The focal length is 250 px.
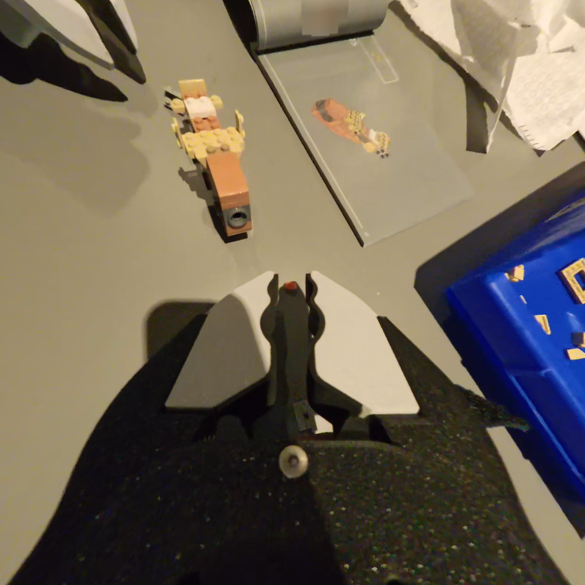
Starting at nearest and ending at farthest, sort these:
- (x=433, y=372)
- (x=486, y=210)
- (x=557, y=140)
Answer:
(x=433, y=372), (x=486, y=210), (x=557, y=140)

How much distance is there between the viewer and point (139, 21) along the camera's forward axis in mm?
196

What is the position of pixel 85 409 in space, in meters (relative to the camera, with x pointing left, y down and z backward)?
(0.113, 0.064, -0.133)

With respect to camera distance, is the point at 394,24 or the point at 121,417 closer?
the point at 121,417

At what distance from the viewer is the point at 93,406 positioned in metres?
0.134

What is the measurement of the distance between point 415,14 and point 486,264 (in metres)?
0.277

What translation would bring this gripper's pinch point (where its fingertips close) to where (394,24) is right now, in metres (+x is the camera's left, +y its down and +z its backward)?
(-0.105, -0.267, -0.109)

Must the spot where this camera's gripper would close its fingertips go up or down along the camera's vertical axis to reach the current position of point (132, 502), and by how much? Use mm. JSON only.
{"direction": "down", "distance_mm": 47}

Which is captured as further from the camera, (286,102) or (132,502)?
(286,102)

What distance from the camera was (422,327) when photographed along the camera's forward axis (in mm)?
184

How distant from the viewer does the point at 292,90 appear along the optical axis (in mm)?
205

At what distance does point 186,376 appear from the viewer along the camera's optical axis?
7.1cm

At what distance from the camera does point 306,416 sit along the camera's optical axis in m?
0.153

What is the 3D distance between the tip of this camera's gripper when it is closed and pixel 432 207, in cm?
14.8

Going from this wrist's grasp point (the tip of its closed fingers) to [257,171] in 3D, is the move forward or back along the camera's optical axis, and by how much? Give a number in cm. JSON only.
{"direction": "forward", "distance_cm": 4.3}

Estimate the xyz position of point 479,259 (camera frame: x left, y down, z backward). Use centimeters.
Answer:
(-15.9, -2.8, -20.9)

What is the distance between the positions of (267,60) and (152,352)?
0.246 m

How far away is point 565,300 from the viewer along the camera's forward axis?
212 mm

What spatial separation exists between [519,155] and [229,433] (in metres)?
0.354

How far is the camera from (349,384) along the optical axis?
6.9 cm

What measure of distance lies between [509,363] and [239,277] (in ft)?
0.596

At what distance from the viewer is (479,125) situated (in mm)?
245

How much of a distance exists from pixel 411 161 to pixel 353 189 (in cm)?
6.7

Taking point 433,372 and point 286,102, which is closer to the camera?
point 433,372

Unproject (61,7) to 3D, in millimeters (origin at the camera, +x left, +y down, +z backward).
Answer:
(122, -151, -130)

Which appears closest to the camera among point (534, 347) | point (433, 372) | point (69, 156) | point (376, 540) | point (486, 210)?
point (376, 540)

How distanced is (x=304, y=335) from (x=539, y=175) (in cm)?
29.2
